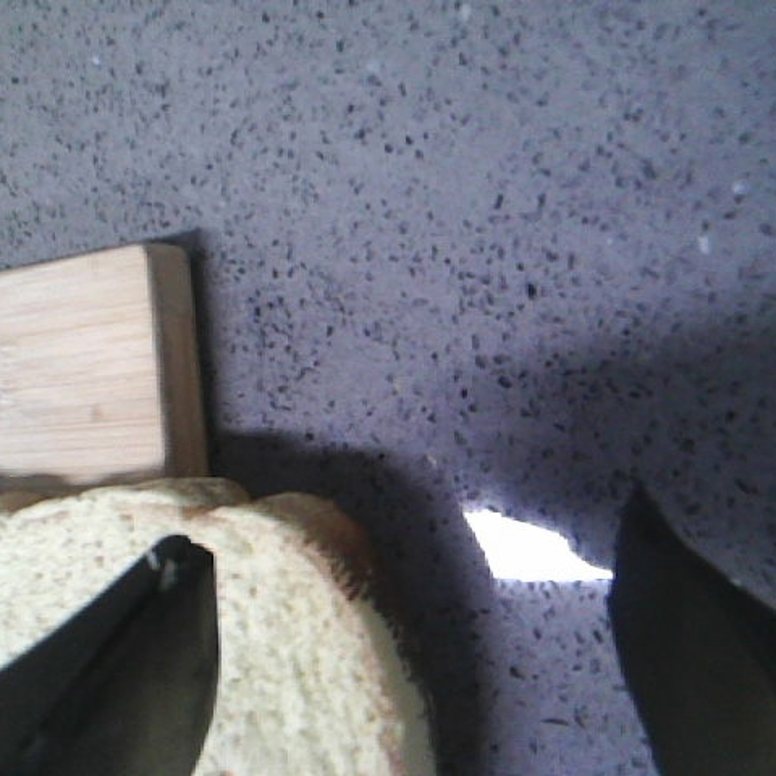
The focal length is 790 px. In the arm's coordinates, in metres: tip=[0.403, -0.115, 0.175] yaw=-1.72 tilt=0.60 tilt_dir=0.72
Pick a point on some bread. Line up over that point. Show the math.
Bread: pixel (320, 695)
Going straight down, the gripper lands at: (548, 515)
Offset right in the image: about -0.039 m
Offset up in the image: about -0.034 m
Image right, in the arm's axes = (cos(yaw), sin(yaw)) = (cos(-1.72), sin(-1.72)) = (-0.149, -0.989)
Image up, in the arm's axes = (-sin(yaw), cos(yaw)) = (0.989, -0.149)
Move = offset right * image right + offset up * image up = -0.039 * (-0.149, -0.989) + (-0.034) * (0.989, -0.149) = (-0.028, 0.044) m
New position = tip + move = (0.403, -0.115) + (-0.028, 0.044) = (0.375, -0.071) m
Distance to move = sqrt((-0.028)^2 + 0.044^2) = 0.052 m
Lined up before the move (within 0.02 m)? 0.052 >= 0.02, so no
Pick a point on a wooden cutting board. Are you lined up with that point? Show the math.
Wooden cutting board: pixel (47, 372)
Going straight down, the gripper lands at: (548, 515)
Offset right in the image: about -0.135 m
Offset up in the image: about 0.034 m
Image right, in the arm's axes = (cos(yaw), sin(yaw)) = (cos(-1.72), sin(-1.72)) = (-0.149, -0.989)
Image up, in the arm's axes = (-sin(yaw), cos(yaw)) = (0.989, -0.149)
Move = offset right * image right + offset up * image up = -0.135 * (-0.149, -0.989) + 0.034 * (0.989, -0.149) = (0.054, 0.128) m
New position = tip + move = (0.403, -0.115) + (0.054, 0.128) = (0.457, 0.013) m
Distance to move = sqrt(0.054^2 + 0.128^2) = 0.139 m
Lined up (within 0.02 m)? 0.139 >= 0.02, so no
